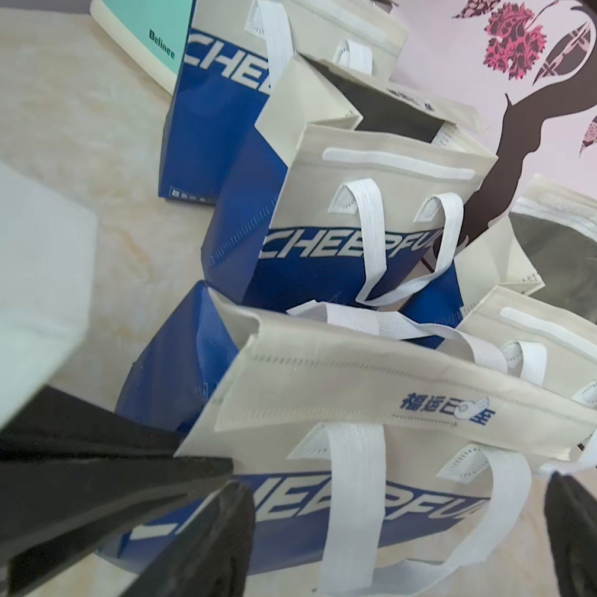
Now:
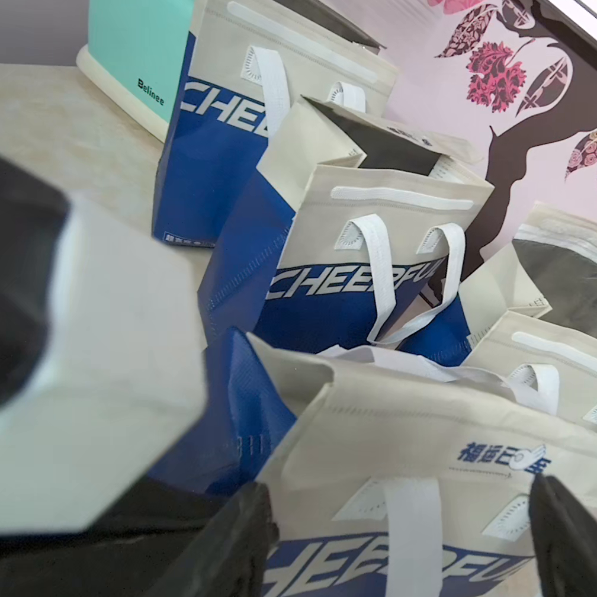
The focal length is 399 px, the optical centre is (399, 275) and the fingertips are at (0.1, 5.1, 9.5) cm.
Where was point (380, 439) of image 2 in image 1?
[316, 386]
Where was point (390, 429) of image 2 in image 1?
[325, 378]
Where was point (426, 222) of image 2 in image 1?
[423, 190]
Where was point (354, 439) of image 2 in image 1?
[289, 385]
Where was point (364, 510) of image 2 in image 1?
[318, 451]
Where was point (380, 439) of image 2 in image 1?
[316, 386]
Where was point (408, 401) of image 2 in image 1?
[339, 352]
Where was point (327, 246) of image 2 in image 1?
[321, 208]
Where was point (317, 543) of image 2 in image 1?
[275, 478]
